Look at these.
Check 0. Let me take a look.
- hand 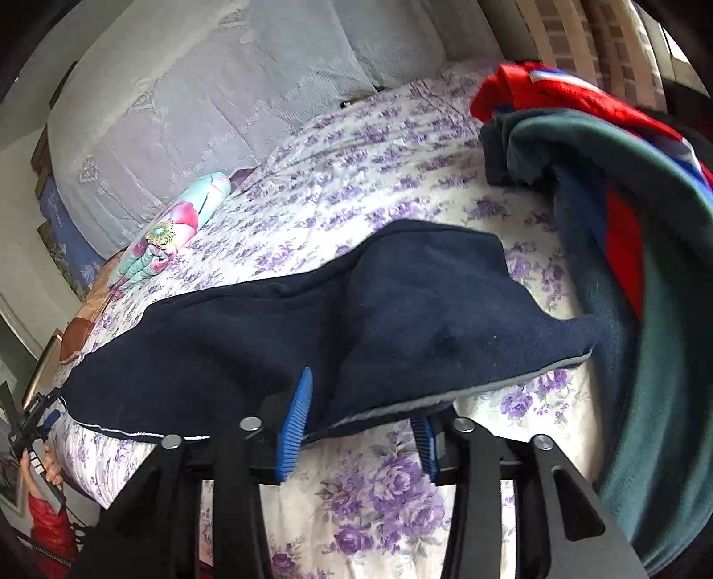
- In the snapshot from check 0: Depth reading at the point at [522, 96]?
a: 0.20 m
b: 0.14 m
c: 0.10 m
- a: 0.20 m
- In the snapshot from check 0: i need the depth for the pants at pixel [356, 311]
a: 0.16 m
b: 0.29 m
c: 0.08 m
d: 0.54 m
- a: 0.16 m
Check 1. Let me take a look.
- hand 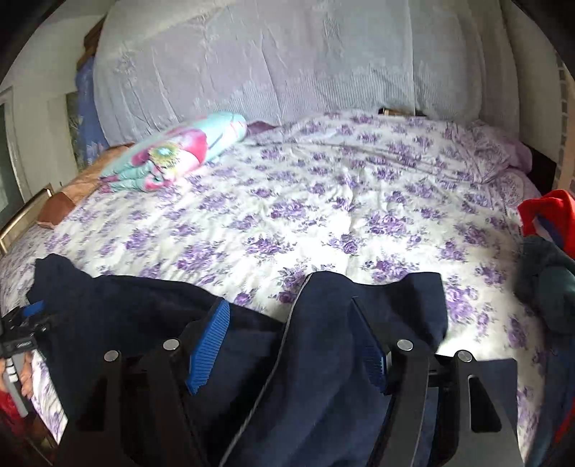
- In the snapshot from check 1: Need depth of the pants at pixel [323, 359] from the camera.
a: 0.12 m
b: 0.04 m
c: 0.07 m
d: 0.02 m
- a: 0.12 m
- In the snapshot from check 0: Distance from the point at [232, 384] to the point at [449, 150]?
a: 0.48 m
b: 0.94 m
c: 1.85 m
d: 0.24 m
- a: 0.48 m
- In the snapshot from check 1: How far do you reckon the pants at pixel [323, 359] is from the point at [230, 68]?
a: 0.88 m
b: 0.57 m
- a: 0.88 m
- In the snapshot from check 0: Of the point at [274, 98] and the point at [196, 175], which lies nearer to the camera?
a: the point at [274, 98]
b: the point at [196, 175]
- a: the point at [274, 98]
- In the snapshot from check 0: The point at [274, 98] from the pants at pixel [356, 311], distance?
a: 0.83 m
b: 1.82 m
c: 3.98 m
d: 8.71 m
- a: 0.83 m
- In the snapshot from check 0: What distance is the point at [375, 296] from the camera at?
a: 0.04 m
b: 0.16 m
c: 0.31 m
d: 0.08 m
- b: 0.16 m
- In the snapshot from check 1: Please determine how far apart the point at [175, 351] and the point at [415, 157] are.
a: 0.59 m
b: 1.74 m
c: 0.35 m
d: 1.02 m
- a: 0.59 m
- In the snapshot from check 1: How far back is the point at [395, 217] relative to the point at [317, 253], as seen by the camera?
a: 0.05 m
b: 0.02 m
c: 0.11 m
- a: 0.05 m
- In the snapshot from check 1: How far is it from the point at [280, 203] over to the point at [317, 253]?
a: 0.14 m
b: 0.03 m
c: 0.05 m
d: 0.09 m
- a: 0.14 m
